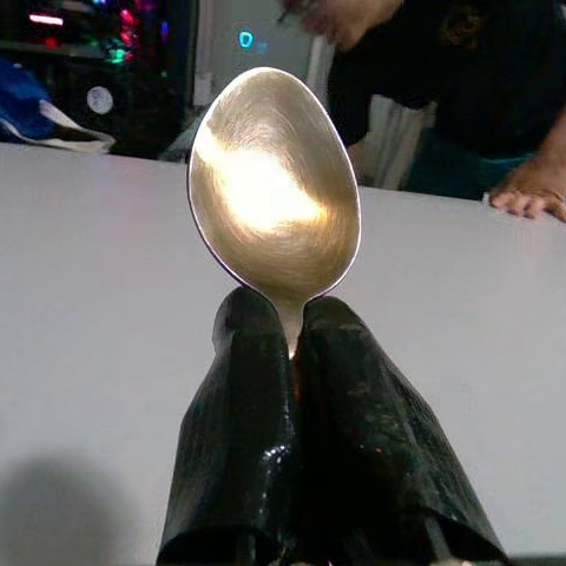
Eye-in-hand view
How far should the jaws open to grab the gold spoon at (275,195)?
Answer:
About 52 mm
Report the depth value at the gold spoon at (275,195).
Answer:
About 123 mm
